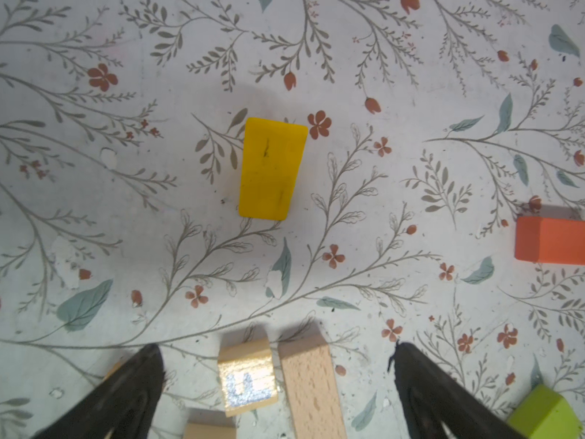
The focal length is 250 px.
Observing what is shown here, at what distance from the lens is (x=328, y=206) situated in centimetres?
16.1

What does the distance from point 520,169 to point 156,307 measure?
0.27 meters

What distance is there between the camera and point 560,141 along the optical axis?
0.648 feet

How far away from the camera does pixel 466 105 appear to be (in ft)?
0.59

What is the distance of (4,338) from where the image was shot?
0.12 m

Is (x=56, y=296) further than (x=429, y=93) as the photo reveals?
No

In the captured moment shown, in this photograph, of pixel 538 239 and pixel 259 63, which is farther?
pixel 538 239

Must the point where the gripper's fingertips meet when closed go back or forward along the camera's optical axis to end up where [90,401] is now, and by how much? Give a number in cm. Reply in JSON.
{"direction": "back", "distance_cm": 3.0}

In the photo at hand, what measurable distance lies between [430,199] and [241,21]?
164 millimetres

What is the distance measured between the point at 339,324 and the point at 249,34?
0.18m

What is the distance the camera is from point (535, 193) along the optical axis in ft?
0.63

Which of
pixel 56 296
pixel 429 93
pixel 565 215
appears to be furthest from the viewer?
pixel 565 215

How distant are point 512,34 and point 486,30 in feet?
0.07

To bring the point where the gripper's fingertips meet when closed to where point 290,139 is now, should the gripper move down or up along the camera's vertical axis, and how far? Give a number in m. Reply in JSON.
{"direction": "up", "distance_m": 0.086}

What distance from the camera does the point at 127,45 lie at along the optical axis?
0.14 metres

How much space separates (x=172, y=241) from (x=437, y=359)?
19.1 cm

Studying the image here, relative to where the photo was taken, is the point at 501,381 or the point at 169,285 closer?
the point at 169,285

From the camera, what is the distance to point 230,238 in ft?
0.49

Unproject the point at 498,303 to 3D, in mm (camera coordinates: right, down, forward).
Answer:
(149, 57, 187)

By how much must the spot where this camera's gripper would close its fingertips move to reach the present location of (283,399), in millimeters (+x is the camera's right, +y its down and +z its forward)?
(-1, 56, 62)

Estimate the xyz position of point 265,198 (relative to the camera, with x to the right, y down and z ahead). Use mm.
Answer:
(-16, -11, 140)

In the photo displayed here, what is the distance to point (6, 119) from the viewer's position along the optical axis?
12.4 cm

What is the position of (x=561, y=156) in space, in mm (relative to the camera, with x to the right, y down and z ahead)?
(205, -45, 198)

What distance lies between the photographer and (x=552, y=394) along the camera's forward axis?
0.607ft

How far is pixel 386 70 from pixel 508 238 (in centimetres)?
14.4

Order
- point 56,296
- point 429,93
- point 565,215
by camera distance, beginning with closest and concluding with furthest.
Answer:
point 56,296
point 429,93
point 565,215

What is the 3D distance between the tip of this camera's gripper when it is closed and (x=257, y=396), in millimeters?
63
